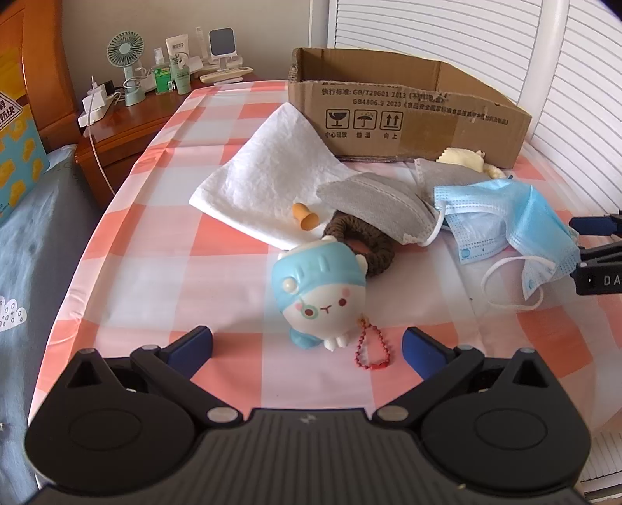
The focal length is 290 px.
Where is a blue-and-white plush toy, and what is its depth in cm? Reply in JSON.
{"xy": [318, 279], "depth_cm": 12.6}
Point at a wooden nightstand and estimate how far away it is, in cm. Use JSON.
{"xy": [126, 130], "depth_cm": 45.5}
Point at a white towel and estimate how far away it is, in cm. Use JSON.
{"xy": [279, 169], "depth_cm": 21.3}
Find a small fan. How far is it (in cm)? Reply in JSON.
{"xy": [126, 46], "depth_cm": 45.8}
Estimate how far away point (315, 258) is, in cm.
12.9
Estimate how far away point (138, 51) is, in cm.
48.6
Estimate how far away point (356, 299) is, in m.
0.13
